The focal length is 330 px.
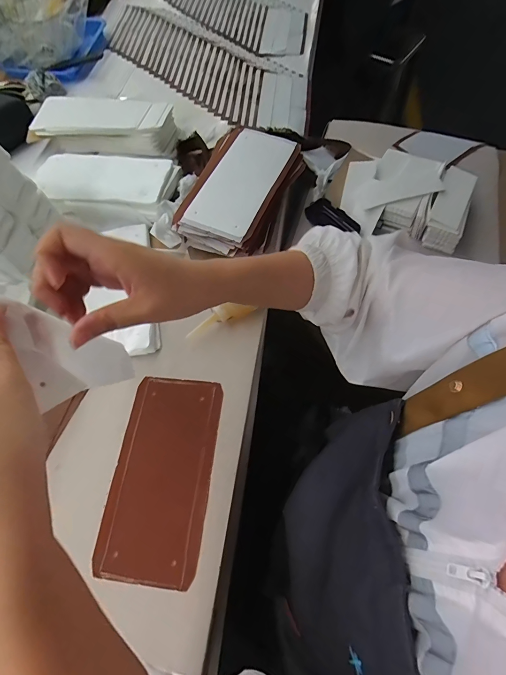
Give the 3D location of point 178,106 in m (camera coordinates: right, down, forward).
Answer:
(-0.172, -0.533, 0.764)

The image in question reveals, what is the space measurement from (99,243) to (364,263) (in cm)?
26.0

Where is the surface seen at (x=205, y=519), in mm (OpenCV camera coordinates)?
(-61, 234, 425)

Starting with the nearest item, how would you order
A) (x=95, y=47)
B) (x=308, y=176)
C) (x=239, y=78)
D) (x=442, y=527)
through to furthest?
(x=442, y=527), (x=308, y=176), (x=239, y=78), (x=95, y=47)

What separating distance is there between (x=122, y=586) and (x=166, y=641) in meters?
0.08

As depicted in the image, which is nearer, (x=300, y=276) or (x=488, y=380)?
(x=488, y=380)

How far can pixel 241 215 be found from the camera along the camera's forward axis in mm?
546

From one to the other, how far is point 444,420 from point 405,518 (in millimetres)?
80

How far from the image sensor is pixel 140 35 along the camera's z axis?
2.900ft

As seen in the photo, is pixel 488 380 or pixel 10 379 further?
pixel 488 380

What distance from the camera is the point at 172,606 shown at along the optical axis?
379 mm

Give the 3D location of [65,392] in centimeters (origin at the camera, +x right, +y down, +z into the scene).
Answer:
(-13.9, 4.0, 24.5)

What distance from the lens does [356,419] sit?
35.2 cm

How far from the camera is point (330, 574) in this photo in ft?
0.94

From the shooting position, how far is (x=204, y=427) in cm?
48.4

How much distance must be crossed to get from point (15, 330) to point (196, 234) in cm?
37.1

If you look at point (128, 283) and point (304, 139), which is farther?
point (304, 139)

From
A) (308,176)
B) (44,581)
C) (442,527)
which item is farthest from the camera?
(308,176)

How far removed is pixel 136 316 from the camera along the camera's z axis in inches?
9.77

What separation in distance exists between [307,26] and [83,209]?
0.79m

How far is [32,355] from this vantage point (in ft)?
0.76

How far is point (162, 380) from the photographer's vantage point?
495mm

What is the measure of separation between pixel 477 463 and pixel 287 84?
0.87 m
